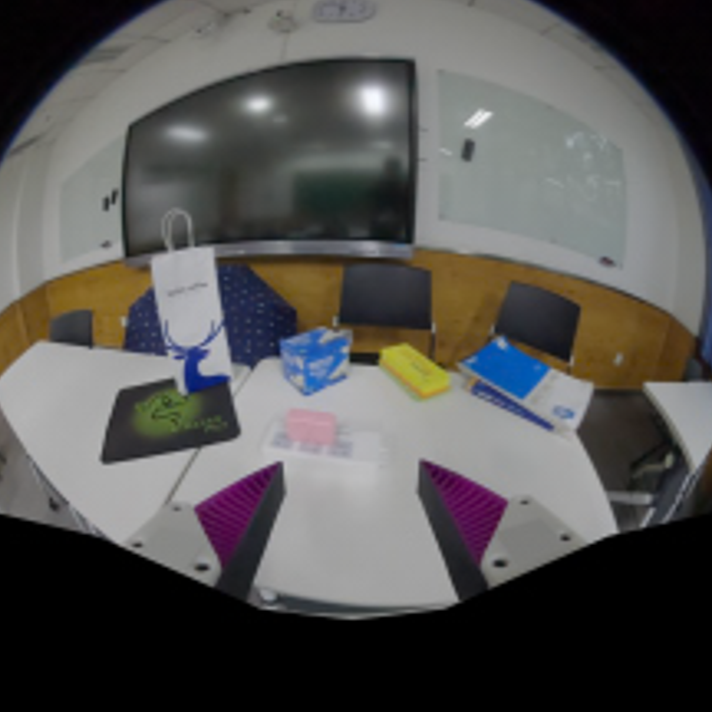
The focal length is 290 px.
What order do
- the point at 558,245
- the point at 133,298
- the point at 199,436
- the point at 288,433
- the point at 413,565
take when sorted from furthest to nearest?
1. the point at 133,298
2. the point at 558,245
3. the point at 199,436
4. the point at 288,433
5. the point at 413,565

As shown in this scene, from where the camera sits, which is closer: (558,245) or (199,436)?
(199,436)

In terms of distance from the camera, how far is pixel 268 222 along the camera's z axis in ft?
4.347

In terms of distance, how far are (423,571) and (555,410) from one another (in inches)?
16.57

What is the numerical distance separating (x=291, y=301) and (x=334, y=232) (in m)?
0.505

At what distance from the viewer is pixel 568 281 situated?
143.1 centimetres

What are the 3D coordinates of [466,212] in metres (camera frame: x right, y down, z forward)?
(0.599, -0.776, 1.341)

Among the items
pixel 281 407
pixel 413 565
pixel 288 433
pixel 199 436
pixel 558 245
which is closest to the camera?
pixel 413 565

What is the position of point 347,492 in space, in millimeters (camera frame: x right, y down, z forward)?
(-11, 190, 370)

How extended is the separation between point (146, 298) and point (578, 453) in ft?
5.088

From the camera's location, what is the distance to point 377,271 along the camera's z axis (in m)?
1.301

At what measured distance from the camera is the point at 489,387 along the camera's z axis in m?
0.573

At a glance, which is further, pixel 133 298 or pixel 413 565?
pixel 133 298

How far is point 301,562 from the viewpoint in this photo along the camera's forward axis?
269 mm

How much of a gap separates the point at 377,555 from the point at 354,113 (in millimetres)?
1573

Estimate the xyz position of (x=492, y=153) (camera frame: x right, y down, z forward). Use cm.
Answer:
(74.3, -109.8, 112.7)

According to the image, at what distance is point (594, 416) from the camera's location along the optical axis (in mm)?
1576

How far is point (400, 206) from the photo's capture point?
1.251 metres

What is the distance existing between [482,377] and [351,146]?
1.202m

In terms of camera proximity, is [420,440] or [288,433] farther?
[420,440]

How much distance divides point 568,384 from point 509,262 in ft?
3.674

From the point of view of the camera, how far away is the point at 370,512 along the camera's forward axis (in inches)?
13.43

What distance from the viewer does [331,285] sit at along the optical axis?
158.7cm
